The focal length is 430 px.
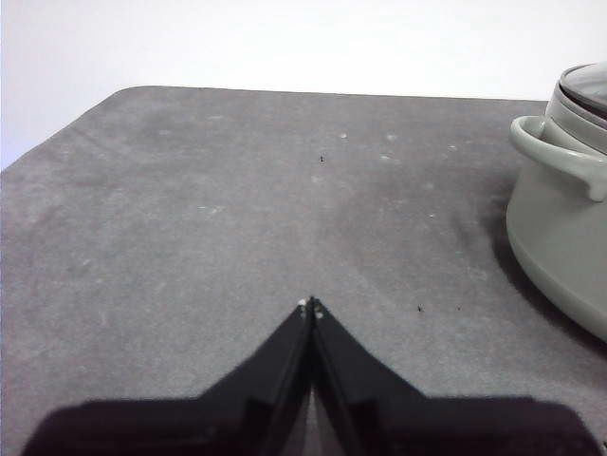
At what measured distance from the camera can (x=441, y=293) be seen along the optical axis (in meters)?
0.318

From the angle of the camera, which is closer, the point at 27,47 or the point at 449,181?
the point at 449,181

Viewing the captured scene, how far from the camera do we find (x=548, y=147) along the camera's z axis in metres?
0.238

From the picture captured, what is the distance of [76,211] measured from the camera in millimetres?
396

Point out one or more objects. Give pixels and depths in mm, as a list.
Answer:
- pot handle [559, 159]: 234 mm

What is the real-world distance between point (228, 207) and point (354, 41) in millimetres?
423

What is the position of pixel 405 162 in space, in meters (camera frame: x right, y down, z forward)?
(0.111, -0.077, 0.506)

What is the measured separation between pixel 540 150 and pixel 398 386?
208 millimetres

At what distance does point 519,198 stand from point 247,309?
214mm

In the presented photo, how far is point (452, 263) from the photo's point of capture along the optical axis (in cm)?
34.8

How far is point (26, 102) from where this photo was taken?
75.6cm

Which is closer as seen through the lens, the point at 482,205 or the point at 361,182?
the point at 482,205

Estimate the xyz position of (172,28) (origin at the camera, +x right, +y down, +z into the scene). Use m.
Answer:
(-0.220, -0.319, 0.688)

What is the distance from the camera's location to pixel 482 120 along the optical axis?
25.02 inches

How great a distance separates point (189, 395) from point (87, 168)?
0.328 meters

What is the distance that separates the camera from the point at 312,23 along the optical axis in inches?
26.69

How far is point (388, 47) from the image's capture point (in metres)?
0.695

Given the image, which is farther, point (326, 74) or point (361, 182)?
point (326, 74)
